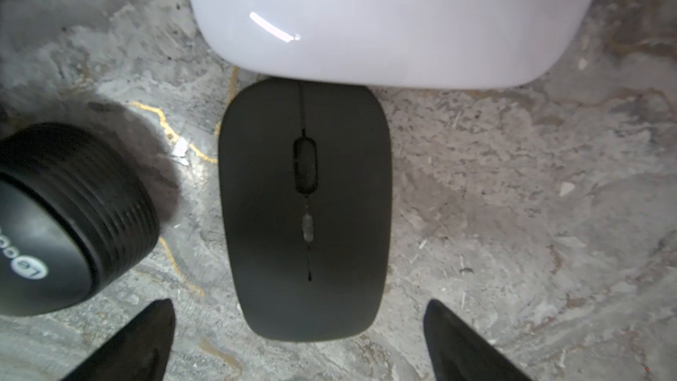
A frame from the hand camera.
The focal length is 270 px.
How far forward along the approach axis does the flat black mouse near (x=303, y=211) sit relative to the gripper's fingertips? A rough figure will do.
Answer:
1 centimetre.
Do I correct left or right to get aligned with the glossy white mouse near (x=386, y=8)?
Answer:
Right.
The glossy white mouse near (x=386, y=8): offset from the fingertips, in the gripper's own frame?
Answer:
Go 2.1 cm to the right, 9.0 cm up and 1.2 cm forward.
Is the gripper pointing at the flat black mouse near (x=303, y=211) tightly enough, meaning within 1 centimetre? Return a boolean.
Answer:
False
